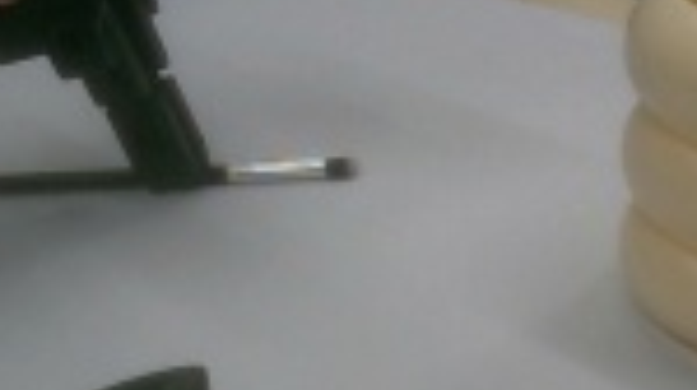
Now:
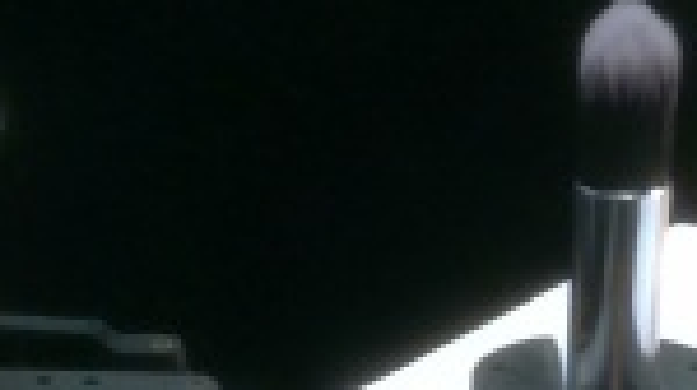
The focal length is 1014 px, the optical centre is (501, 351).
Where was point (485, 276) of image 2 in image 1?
hidden
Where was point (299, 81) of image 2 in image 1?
out of view
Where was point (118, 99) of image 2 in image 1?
out of view
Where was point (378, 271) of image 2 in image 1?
out of view
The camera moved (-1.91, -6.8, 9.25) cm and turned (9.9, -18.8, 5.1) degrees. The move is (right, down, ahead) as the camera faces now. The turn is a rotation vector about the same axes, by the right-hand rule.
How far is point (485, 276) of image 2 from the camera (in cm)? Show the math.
Match in image 1: hidden, so can't triangulate
Depth ≈ 135.4 cm
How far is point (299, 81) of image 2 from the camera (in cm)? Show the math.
Match in image 1: out of view, so can't triangulate
Depth ≈ 118.0 cm
